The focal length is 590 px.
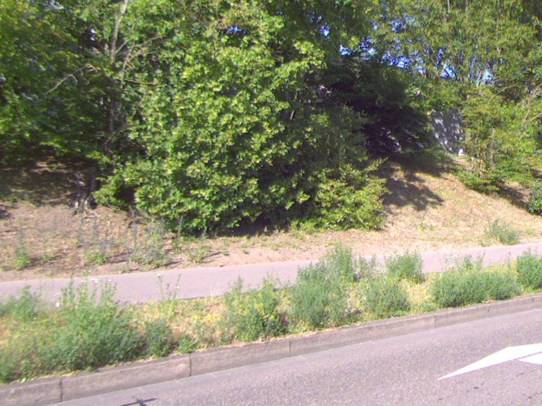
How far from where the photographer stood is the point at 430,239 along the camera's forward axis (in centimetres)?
1292

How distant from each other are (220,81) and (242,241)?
9.23 feet

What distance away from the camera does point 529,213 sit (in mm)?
16948

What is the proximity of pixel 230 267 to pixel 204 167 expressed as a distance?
74.2 inches

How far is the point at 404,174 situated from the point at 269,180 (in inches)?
265

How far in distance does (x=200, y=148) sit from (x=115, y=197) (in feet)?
7.17

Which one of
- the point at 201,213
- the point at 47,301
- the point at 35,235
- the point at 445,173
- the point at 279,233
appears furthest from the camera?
the point at 445,173

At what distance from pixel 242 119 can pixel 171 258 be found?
2581mm

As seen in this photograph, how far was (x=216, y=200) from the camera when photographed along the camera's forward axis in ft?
35.8

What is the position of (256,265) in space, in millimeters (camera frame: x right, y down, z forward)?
(-212, 976, 9711)

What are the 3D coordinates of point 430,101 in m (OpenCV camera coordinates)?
(4.63, -2.84, 16.48)

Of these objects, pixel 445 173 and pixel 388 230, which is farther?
pixel 445 173

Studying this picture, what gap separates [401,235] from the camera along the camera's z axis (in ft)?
42.5

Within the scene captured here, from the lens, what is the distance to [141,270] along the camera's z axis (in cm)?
910

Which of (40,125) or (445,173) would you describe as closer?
(40,125)

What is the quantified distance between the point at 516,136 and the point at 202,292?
12.4 metres

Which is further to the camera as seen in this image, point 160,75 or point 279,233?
point 160,75

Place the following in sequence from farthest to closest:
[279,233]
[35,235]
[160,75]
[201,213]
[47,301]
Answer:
[160,75]
[279,233]
[201,213]
[35,235]
[47,301]

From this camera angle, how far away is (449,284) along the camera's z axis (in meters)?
7.04

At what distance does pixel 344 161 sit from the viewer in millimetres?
13093

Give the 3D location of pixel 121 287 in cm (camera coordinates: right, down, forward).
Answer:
(-187, 103, 797)

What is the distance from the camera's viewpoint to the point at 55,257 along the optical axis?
925 cm

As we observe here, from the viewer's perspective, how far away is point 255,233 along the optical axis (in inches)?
455
